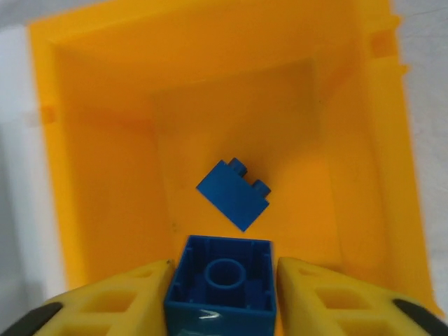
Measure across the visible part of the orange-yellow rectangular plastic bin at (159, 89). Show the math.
Physical size ≈ 12.0 cm
Opposite edges: (49, 155), (411, 155)
Apparent size = 411 - 49 = 362 px
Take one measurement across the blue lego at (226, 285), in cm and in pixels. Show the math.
Physical size ≈ 3.0 cm
Opposite edges: (170, 285), (274, 285)
Apparent size = 274 - 170 = 104 px
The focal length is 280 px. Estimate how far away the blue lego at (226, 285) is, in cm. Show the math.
Distance from the camera = focal length × physical size / apparent size = 280 × 3.0 / 104 = 8.1 cm
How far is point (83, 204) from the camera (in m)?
0.10
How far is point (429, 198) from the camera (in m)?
0.15
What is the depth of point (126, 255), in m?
0.12
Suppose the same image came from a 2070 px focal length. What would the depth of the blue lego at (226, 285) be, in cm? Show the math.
Distance from the camera = focal length × physical size / apparent size = 2070 × 3.0 / 104 = 59.7 cm
